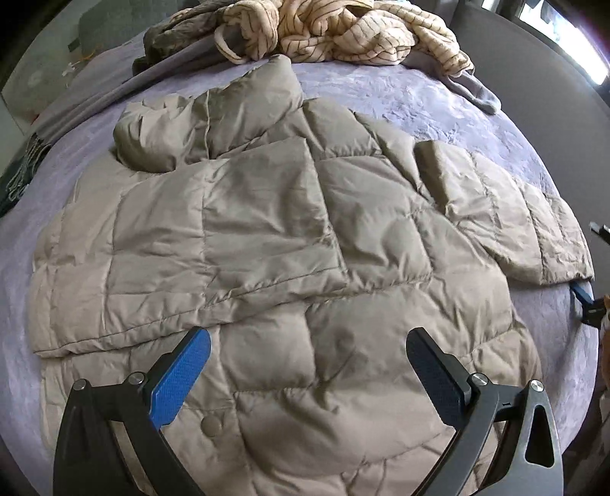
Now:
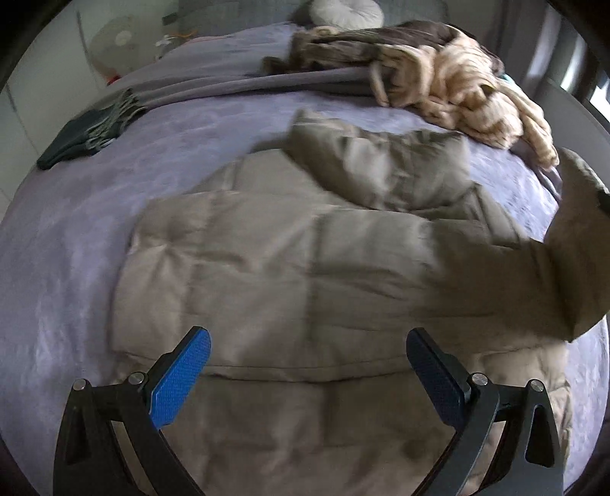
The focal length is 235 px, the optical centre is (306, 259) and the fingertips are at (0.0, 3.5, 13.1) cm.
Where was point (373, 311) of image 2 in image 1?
[147, 273]
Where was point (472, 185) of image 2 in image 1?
[301, 102]
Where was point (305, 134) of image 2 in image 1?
[119, 128]
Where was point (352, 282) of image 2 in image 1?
[135, 249]
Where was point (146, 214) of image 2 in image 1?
[37, 243]
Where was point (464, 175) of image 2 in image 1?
[280, 95]
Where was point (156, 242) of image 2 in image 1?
[42, 263]
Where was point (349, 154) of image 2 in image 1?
[141, 131]
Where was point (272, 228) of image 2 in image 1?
[90, 223]
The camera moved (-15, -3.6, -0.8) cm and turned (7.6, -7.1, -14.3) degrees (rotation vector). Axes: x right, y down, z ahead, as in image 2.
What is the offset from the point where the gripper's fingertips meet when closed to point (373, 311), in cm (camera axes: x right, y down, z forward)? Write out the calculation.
Match in image 1: (147, 273)
Lens distortion: too large to triangulate
Estimated depth ≈ 16.6 cm
Right of the camera ≈ 4.9 cm
Down from the camera ≈ 3.8 cm
From the fingertips = (right, down, depth) - fingertips = (4.9, 3.8, 16.6) - (0.0, 3.5, 13.1) = (4.9, 0.3, 3.5) cm
Would closing now pinch that exact spot? no
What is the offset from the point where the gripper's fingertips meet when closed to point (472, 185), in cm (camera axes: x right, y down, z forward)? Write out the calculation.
Match in image 1: (301, 102)
Lens distortion: too large to triangulate
Estimated depth ≈ 23.0 cm
Right of the camera ≈ 20.7 cm
Down from the camera ≈ -9.3 cm
From the fingertips = (right, down, depth) - fingertips = (20.7, -9.3, 23.0) - (0.0, 3.5, 13.1) = (20.7, -12.8, 9.9) cm
Would closing now pinch that exact spot? no
